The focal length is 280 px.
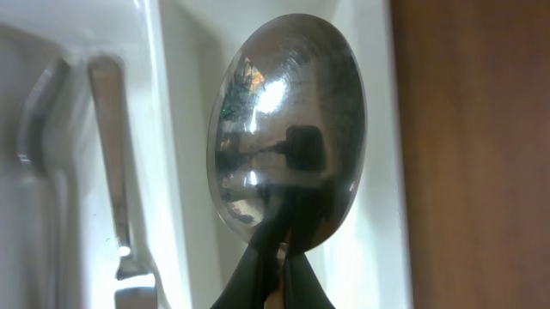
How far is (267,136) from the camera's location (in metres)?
0.077

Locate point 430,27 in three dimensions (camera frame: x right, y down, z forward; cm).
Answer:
(12.0, -9.5, 20.9)

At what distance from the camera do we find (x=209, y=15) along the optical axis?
0.157 m

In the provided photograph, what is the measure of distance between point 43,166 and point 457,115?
28.4 centimetres

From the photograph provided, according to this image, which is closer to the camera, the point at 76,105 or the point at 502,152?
the point at 76,105

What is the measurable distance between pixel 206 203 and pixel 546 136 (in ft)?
0.901

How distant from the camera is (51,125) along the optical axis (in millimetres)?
164

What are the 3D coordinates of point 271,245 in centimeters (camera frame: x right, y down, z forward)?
(0.0, 2.6, 7.9)

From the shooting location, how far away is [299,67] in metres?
0.078

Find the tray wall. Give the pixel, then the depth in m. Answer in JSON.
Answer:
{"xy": [184, 129], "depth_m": 0.169}

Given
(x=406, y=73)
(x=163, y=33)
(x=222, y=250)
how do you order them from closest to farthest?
1. (x=163, y=33)
2. (x=222, y=250)
3. (x=406, y=73)

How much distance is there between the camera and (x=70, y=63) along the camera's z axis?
16.6cm

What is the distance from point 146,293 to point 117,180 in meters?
0.074

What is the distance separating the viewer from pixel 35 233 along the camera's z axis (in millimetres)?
162

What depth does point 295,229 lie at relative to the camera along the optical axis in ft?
0.264

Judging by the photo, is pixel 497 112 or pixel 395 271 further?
pixel 497 112

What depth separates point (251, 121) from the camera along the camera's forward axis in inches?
3.07

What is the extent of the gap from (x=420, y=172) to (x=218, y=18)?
176 mm
